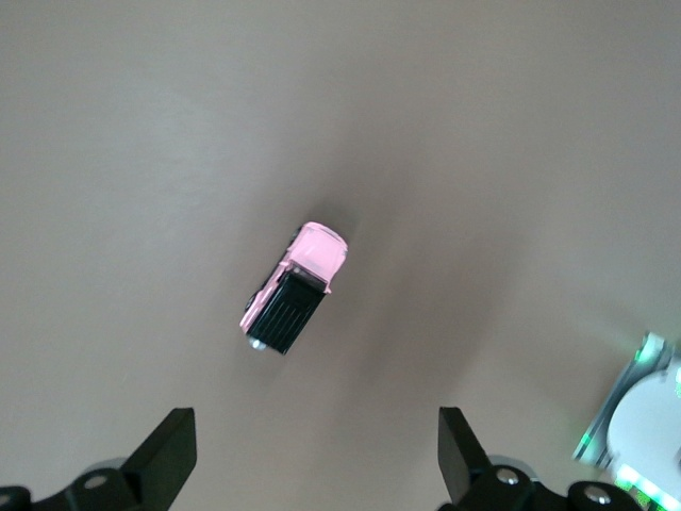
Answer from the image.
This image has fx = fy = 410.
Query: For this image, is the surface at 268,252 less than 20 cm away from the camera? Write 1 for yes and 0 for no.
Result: 0
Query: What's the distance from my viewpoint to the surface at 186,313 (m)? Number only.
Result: 0.407
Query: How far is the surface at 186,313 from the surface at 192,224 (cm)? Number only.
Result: 8.9
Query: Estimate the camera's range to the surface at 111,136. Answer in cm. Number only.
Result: 36.2
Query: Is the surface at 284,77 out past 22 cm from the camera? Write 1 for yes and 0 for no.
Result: 1
